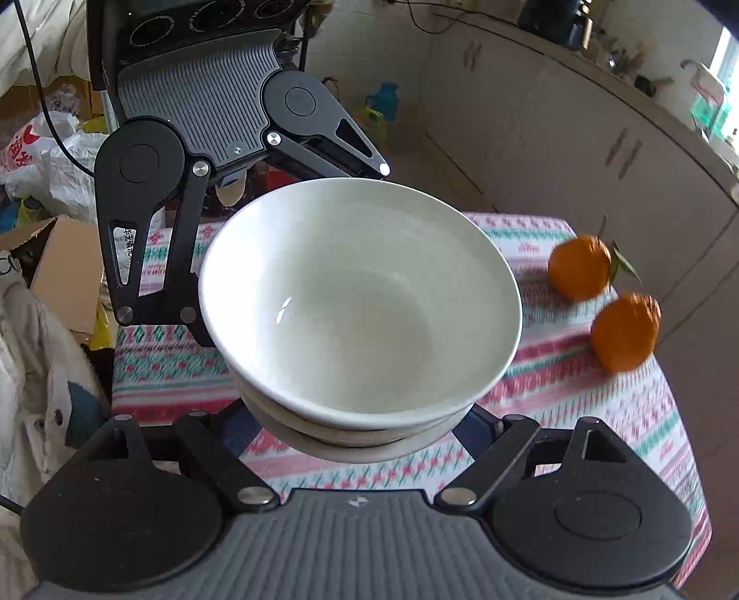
<question>What is the distance between the camera and the spot at pixel x=394, y=56 in cm? Roughly is fine. Say it as you would aloud.</question>
<answer>one hundred thirty-seven centimetres</answer>
<question>What depth does the camera see the spot at pixel x=311, y=555 at in cm? Roughly is fine. Say it as you would aloud.</question>
<answer>four centimetres</answer>
<question>Please identify which of the spot at pixel x=400, y=75 and the spot at pixel x=592, y=178 is nearest the camera.</question>
<answer>the spot at pixel x=592, y=178</answer>
<question>So how far away from us is the spot at pixel x=412, y=28 in this picture in cm? Roughly is fine. Say it as you would aloud.</question>
<answer>one hundred twenty-four centimetres</answer>
<question>Could you check which is nearer to the camera, the spot at pixel x=445, y=165 or the spot at pixel x=251, y=283?</question>
<answer>the spot at pixel x=251, y=283</answer>
<question>Distance, the spot at pixel x=412, y=28 to the spot at pixel x=394, y=56 in cm? Roughly is fine. Say it as you would aloud.</question>
<answer>nineteen centimetres</answer>
<question>how far is it the spot at pixel x=592, y=178 to the spot at pixel x=311, y=555
Measure in cm. Roughly is fine. Say it as you would aloud.</question>
<answer>one hundred seventeen centimetres</answer>
<question>How far are the spot at pixel x=400, y=75 and the spot at pixel x=251, y=283 from each other in cm? Roughly is fine. Say it as you would aloud.</question>
<answer>one hundred eighty-five centimetres</answer>
